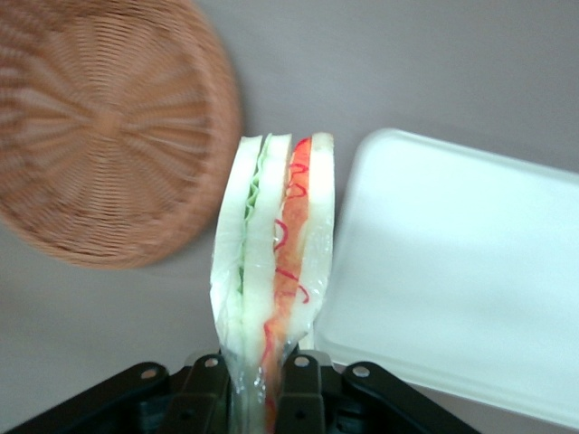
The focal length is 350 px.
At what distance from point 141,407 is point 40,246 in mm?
343

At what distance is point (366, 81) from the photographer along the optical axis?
350 millimetres

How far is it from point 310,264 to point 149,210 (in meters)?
0.300

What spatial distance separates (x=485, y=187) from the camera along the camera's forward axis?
1.167 feet

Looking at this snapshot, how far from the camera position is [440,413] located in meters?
0.091

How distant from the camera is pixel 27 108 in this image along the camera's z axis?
378mm

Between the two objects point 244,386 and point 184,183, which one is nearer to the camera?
point 244,386

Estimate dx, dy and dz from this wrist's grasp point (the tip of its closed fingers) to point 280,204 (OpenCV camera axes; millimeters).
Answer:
(7, -59, -19)

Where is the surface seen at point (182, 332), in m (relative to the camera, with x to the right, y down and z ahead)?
(-0.133, 0.134, 0.425)

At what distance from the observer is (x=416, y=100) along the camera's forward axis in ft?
1.143

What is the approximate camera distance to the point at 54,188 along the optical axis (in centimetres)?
39.1

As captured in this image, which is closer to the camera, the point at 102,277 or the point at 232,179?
the point at 232,179

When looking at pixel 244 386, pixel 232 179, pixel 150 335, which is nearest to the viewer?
pixel 244 386

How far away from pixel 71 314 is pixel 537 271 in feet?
1.779

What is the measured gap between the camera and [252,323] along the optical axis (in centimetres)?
12.1

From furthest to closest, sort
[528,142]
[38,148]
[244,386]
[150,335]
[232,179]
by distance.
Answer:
1. [150,335]
2. [38,148]
3. [528,142]
4. [232,179]
5. [244,386]

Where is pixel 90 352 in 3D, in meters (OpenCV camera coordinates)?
(-0.255, 0.166, 0.443)

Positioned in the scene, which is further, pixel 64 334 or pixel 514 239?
pixel 64 334

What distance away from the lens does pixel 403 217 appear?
0.370 meters

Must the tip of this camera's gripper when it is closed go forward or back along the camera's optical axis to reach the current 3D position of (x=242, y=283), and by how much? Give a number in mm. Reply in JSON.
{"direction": "back", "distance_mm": 35}

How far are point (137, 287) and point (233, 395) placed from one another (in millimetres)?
348

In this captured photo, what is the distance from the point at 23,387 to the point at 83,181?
30.0 cm

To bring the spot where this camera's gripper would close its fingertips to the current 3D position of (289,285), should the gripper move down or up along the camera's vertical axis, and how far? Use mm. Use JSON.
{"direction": "up", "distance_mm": 29}

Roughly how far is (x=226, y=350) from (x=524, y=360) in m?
0.399

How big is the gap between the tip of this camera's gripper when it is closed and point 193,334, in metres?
0.293

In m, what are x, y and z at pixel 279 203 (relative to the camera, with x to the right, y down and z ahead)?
(-0.005, -0.007, 0.144)

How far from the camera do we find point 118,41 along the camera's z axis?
0.352 meters
